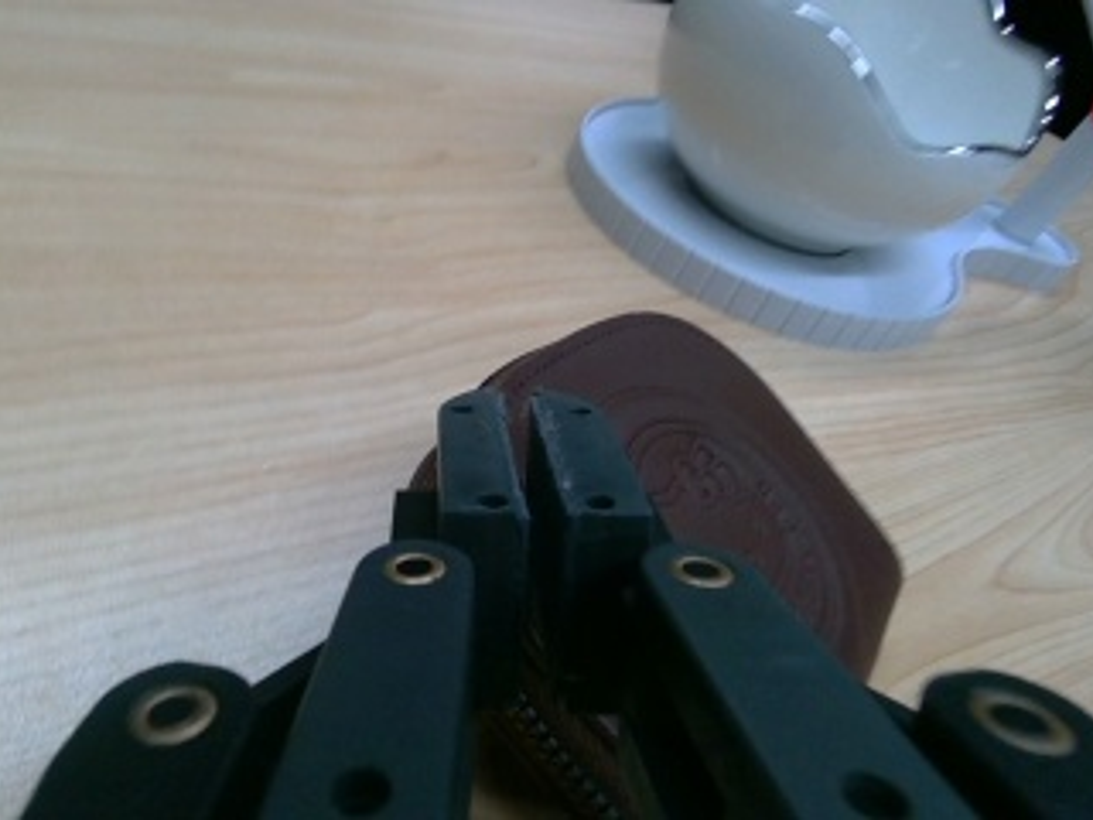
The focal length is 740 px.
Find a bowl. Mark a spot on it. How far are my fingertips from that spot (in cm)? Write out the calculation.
Where the fingertips would meet: pixel (504, 459), depth ≈ 11.4 cm
Bowl: pixel (859, 111), depth ≈ 22.2 cm
Ahead = object depth - fingertip depth = 22.2 - 11.4 = 10.8 cm
Right of the fingertips ≈ 11.6 cm
Down from the fingertips ≈ -9.8 cm
Distance = sqrt(ahead^2 + right^2 + down^2) = sqrt(10.8^2 + 11.6^2 + (-9.8)^2) = 18.6 cm
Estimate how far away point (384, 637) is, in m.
0.063
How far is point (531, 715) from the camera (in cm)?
9.4
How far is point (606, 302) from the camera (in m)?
0.251
